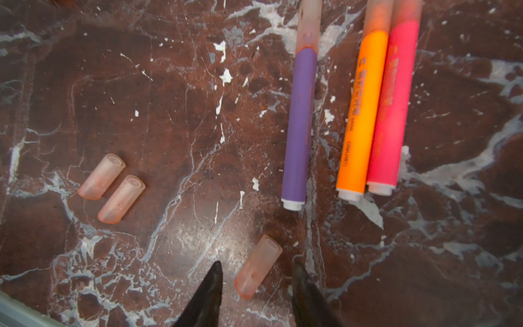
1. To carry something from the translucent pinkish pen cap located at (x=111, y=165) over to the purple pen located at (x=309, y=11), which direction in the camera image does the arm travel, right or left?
right
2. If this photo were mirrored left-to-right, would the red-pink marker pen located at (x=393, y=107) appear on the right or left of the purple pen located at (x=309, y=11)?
left
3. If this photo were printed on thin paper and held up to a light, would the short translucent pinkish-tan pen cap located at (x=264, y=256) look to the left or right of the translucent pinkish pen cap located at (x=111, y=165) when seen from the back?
left
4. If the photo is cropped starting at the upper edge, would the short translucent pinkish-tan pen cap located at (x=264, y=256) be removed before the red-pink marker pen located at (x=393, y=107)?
no
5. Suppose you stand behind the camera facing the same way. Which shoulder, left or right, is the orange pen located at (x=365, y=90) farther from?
left
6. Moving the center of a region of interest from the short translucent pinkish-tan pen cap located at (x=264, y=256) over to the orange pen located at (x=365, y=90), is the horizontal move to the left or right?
right
